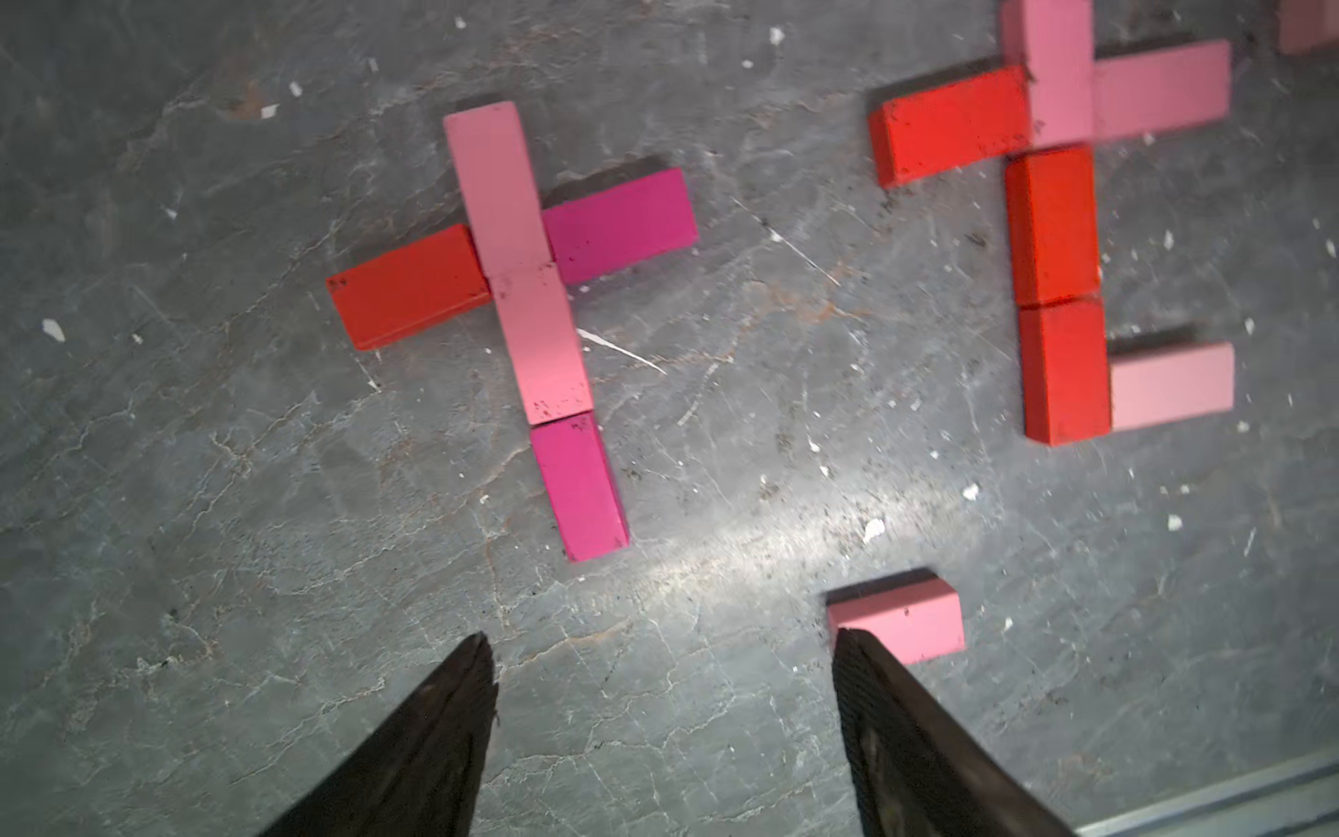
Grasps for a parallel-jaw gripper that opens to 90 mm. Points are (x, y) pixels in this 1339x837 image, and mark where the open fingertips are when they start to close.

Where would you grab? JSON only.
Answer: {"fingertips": [[476, 359], [636, 409]]}

